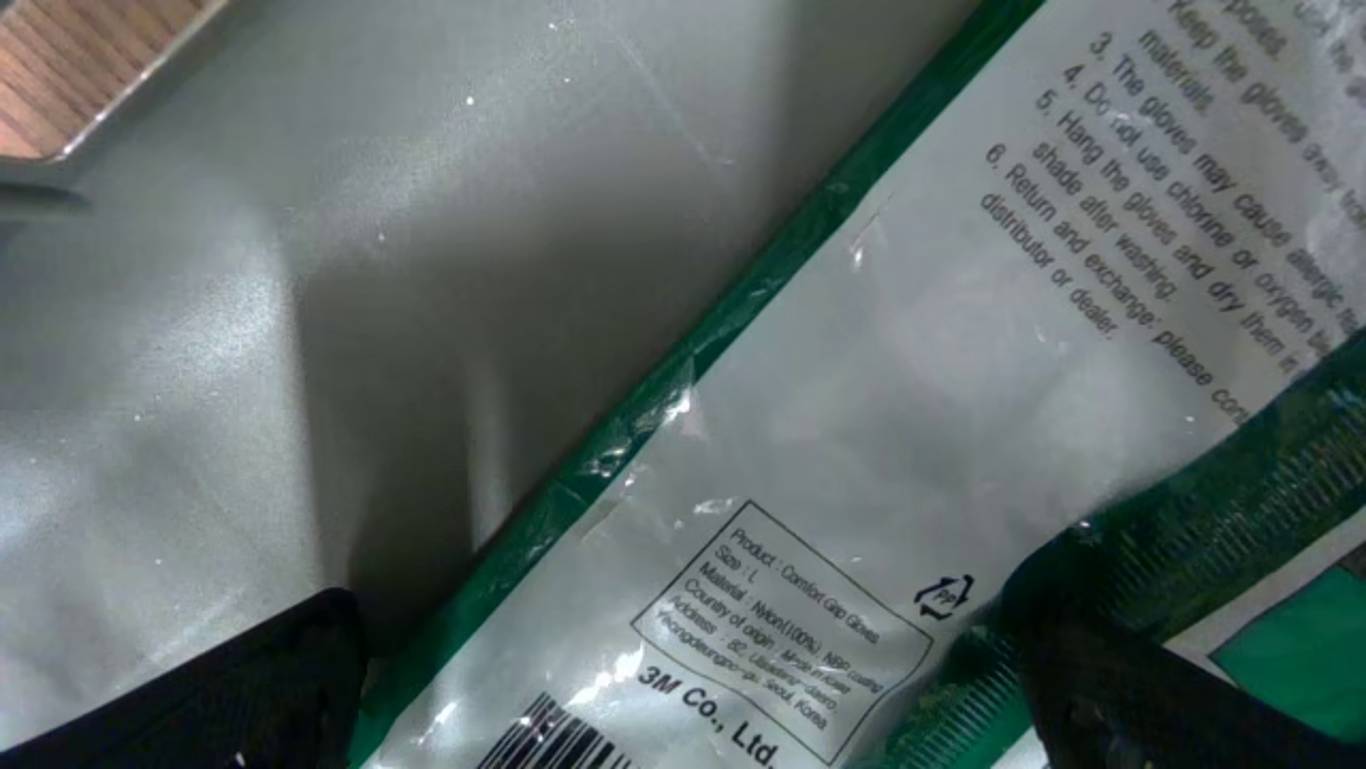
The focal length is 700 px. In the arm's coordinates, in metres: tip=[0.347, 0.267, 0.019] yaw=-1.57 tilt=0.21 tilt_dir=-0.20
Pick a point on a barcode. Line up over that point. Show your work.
Barcode: pixel (551, 727)
Going straight down, the gripper lands at: (681, 631)
Error right in the image ≈ -0.018 m
Error up in the image ≈ -0.013 m
Image right, in the arm's axes = (cos(yaw), sin(yaw)) = (cos(-1.57), sin(-1.57)) = (0.001, -1.000)
Image up, in the arm's axes = (-sin(yaw), cos(yaw)) = (1.000, 0.001)
Move = error right × image right + error up × image up = -0.018 × (0.001, -1.000) + (-0.013) × (1.000, 0.001) = (-0.013, 0.018) m
Goal = tip + move = (0.347, 0.267) + (-0.013, 0.018) = (0.334, 0.285) m
Length of the move = √((-0.013)² + 0.018²) = 0.022 m
Lined up to begin with (within 0.02 m)? 0.022 ≥ 0.02, so no
